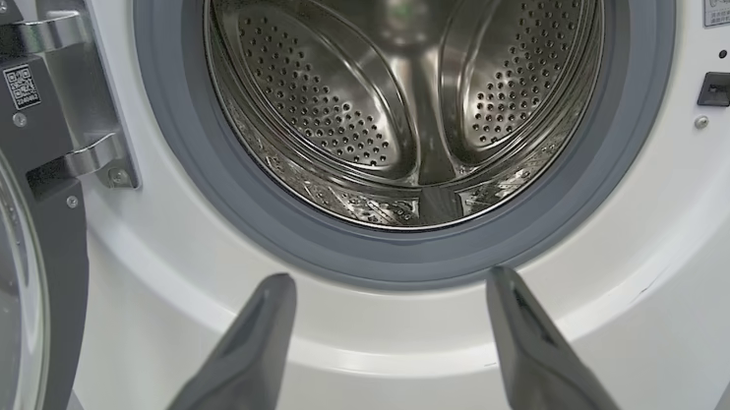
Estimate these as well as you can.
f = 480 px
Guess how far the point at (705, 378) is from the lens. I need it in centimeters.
Around 38.5 centimeters

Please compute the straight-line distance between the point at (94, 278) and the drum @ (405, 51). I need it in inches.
Around 16.0 inches

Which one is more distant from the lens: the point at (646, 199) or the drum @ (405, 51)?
The drum @ (405, 51)

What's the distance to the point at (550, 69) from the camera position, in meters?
Around 0.582 meters

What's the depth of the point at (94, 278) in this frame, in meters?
Around 0.364 meters

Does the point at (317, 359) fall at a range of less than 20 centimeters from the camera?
No

